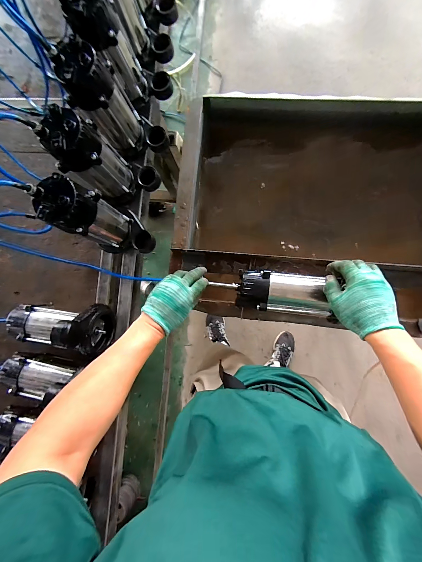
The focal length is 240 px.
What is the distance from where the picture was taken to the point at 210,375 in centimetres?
57.6

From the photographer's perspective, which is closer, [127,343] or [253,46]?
[127,343]

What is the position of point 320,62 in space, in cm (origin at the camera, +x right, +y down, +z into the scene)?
(64.8, -129.6, 143.7)

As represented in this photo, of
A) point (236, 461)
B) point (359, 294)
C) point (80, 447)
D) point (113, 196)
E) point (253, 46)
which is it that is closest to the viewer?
point (236, 461)

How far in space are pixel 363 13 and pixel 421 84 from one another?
20.04 inches

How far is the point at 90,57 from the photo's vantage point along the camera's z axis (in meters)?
0.44

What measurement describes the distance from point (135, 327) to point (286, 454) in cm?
31.9

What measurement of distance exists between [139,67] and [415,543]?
0.93 metres

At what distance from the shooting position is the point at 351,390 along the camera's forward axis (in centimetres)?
122.4

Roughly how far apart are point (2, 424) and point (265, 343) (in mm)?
1105

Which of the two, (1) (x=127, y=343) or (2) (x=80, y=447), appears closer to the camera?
(2) (x=80, y=447)

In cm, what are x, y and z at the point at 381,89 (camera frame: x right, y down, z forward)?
(101.7, -114.3, 144.9)

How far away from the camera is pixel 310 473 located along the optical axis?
244 millimetres

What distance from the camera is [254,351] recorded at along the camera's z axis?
134.2cm

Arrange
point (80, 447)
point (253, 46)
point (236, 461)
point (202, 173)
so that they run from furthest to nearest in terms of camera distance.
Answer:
point (253, 46) → point (202, 173) → point (80, 447) → point (236, 461)

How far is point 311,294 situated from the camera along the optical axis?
1.666 feet

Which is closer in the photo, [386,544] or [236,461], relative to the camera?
[386,544]

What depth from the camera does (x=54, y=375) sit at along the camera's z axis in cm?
55.6

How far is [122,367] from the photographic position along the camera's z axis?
1.305 feet

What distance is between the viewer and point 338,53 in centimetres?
142.0

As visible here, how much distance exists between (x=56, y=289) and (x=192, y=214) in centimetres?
41.3

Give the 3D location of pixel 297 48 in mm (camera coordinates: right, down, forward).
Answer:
(515, -1379, 1441)

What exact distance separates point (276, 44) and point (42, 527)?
2.13 m
